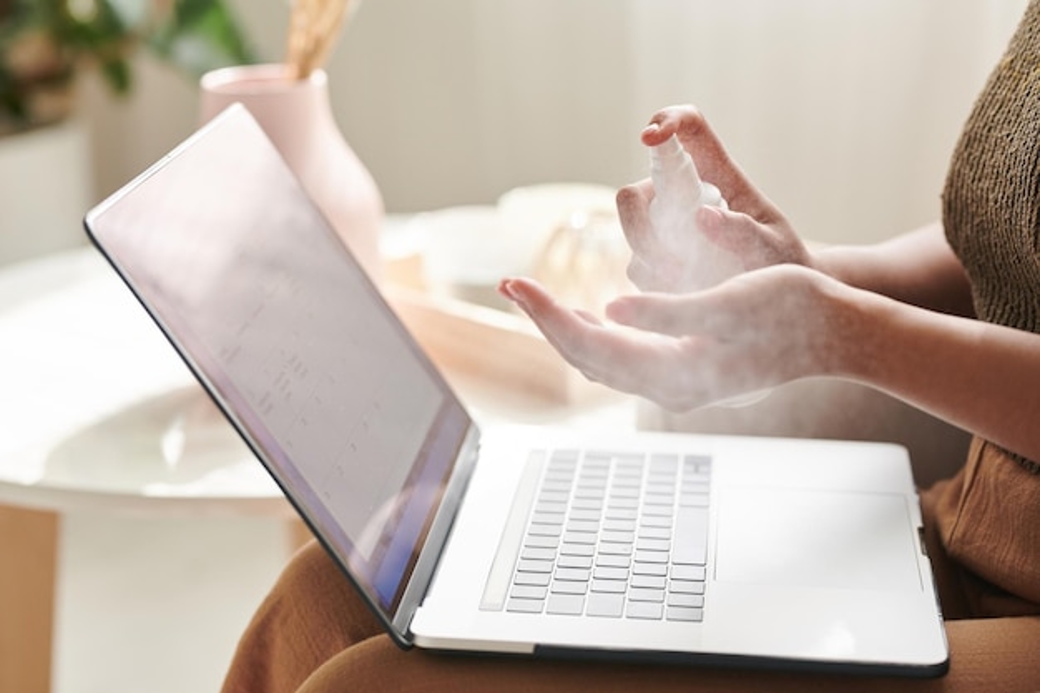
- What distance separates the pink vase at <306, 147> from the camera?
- 4.6 feet
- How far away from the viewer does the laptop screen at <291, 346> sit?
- 3.4 feet
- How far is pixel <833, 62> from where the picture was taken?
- 6.2 feet
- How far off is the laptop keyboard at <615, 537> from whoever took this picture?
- 3.4 feet
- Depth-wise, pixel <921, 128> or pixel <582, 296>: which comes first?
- Pixel <582, 296>
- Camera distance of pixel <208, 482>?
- 4.0 feet
